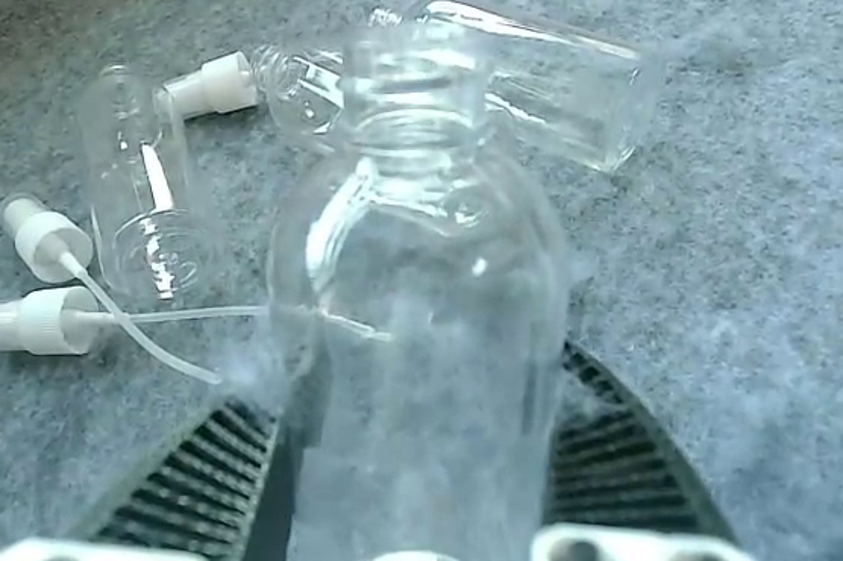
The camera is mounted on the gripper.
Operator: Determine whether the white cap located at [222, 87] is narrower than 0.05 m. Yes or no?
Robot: Yes.
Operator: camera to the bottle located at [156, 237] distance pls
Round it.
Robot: 0.26 m.
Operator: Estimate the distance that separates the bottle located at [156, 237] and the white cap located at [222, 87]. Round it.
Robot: 0.07 m.
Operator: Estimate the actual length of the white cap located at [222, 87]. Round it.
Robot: 0.04 m.
